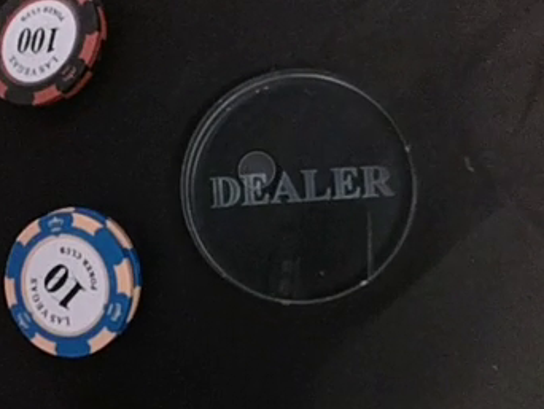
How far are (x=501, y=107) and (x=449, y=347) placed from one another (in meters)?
0.067

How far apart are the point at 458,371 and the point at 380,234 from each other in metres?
0.043

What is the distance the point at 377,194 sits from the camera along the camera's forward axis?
13.6cm

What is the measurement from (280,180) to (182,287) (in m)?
0.039

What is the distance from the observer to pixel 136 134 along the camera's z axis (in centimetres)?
14.8

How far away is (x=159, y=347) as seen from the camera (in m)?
0.143

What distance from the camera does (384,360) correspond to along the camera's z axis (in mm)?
136

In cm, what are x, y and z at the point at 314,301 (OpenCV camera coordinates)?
(1.1, 2.5, 13.8)

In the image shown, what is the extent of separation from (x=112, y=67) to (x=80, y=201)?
0.130 ft

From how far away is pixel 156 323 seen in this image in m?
0.144

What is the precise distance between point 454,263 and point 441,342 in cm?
2.1

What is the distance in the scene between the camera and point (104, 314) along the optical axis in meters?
0.138

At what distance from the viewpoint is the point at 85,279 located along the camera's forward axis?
0.139 metres

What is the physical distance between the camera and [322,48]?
0.144m

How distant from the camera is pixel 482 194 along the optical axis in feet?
0.448

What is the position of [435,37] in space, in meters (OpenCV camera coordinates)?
(0.044, -0.047, 0.141)

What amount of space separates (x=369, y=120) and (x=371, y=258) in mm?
36

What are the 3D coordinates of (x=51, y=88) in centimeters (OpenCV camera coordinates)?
(-6.2, -3.4, 14.4)
